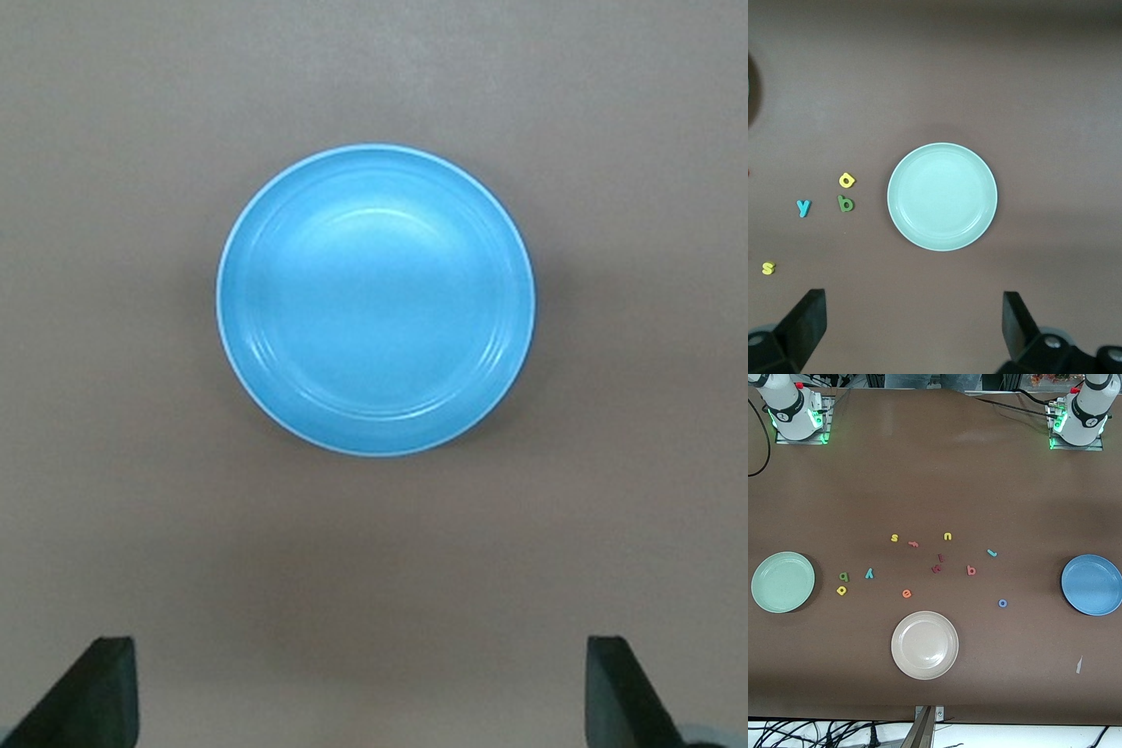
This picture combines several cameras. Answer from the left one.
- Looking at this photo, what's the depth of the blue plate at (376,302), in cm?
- It's roughly 49.4 cm from the lens.
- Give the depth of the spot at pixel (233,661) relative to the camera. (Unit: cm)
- Somewhere near 58.1 cm.
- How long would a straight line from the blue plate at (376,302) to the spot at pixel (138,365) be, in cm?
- Just about 16.6 cm.
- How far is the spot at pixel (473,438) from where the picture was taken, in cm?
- About 52.2 cm.
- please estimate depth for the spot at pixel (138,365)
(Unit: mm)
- That's 519 mm.
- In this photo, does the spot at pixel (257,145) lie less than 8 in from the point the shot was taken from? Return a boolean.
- False
